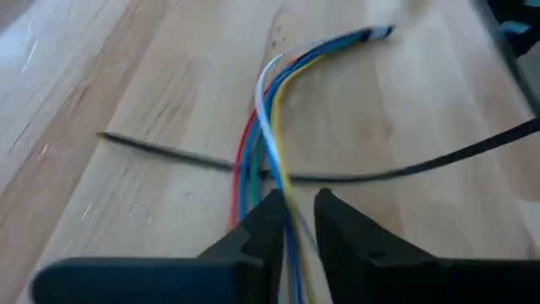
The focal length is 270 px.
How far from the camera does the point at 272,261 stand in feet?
0.21

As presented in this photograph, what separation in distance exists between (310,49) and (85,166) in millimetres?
177

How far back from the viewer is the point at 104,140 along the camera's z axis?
14.9 cm

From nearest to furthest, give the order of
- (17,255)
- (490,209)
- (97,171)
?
(17,255)
(97,171)
(490,209)

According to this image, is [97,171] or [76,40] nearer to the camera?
[97,171]

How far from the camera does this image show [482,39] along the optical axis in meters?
0.28

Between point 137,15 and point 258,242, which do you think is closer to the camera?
point 258,242

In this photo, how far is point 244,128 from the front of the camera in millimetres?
170

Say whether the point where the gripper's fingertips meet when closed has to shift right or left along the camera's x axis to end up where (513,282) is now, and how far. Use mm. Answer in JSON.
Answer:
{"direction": "right", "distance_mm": 21}

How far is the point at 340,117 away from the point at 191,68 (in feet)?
0.35

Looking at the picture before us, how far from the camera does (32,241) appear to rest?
0.391 ft

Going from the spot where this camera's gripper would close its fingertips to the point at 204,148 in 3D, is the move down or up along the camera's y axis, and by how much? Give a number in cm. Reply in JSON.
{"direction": "up", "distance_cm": 2.2}

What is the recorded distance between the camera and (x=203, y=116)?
0.558 ft

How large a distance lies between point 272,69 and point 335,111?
5.5cm

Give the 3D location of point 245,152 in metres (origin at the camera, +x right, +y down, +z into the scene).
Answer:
(-0.015, -0.001, 0.161)

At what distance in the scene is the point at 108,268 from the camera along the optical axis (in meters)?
0.04

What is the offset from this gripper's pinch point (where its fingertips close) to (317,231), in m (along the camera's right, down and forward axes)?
(0.006, 0.009, -0.012)

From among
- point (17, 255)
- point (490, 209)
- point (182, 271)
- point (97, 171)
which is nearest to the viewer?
point (182, 271)

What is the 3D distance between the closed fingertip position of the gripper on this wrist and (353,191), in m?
0.07

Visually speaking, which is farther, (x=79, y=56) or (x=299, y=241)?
(x=79, y=56)

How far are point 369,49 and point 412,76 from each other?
0.04 meters

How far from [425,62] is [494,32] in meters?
0.13

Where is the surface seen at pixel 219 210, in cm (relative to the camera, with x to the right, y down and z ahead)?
(-2.7, 2.9, 14.2)

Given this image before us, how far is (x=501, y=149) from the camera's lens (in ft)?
0.67

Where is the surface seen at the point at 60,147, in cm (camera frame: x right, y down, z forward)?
(-11.2, -0.4, 14.3)

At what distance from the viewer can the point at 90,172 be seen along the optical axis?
5.48 inches

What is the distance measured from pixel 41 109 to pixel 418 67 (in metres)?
0.28
